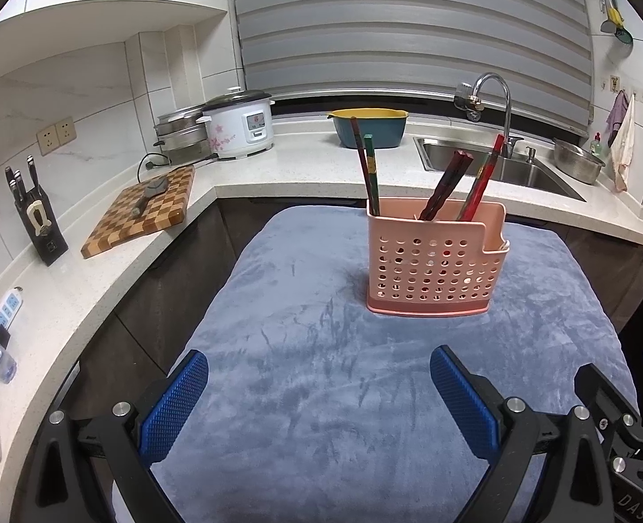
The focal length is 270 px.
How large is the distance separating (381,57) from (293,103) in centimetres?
44.8

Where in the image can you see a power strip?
[5, 309]

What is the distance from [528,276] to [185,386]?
50.8cm

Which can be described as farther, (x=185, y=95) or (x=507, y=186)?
(x=185, y=95)

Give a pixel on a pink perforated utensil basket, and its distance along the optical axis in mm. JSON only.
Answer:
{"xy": [433, 265], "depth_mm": 305}

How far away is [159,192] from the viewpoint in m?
0.631

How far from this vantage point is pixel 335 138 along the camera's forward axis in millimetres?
971

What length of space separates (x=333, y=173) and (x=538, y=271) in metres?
0.525

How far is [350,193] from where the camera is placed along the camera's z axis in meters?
0.625

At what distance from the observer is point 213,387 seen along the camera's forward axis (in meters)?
0.285

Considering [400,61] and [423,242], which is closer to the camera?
[423,242]

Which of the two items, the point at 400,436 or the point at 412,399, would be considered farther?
the point at 412,399

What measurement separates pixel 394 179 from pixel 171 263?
1.835ft

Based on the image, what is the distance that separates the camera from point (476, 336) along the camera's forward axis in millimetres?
307

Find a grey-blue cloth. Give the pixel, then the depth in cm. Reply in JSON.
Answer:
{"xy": [316, 380], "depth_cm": 29.0}

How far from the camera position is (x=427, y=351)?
0.304 metres

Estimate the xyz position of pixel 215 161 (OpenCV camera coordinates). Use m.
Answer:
(-0.380, -0.364, 0.893)

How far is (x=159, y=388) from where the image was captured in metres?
0.072

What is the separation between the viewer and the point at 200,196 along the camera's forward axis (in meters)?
0.642

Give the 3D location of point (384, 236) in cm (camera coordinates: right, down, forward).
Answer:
(7.1, -2.8, 30.3)

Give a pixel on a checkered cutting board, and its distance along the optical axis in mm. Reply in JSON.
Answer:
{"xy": [143, 212], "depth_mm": 546}
